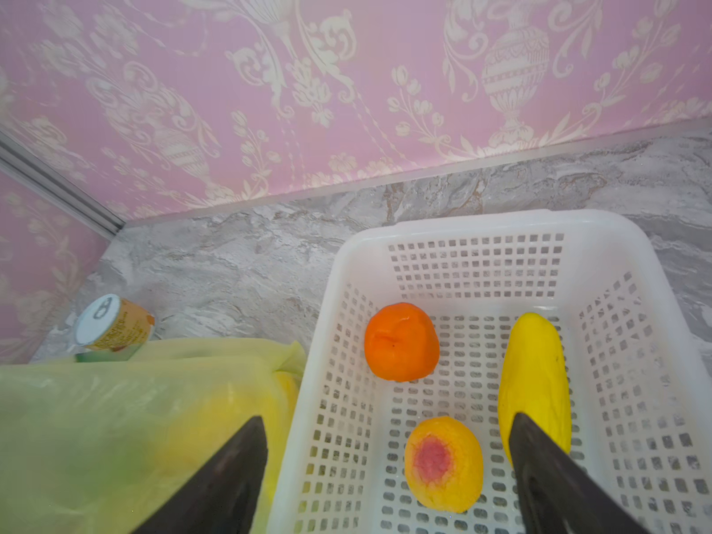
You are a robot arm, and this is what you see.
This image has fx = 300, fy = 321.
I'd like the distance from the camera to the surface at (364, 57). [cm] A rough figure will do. 38 centimeters
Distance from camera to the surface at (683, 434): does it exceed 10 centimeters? yes
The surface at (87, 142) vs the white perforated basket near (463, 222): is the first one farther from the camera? yes
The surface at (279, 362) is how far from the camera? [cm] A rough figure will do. 33 centimeters
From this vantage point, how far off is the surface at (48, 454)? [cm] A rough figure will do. 20 centimeters
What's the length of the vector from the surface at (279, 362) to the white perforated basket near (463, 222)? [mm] 233 millimeters
